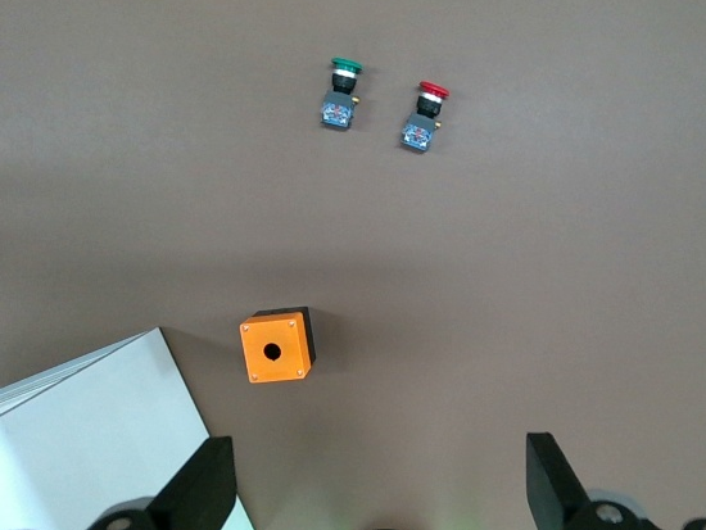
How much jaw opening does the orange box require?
Approx. 3.4 inches.
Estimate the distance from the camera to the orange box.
Approx. 24.3 inches.
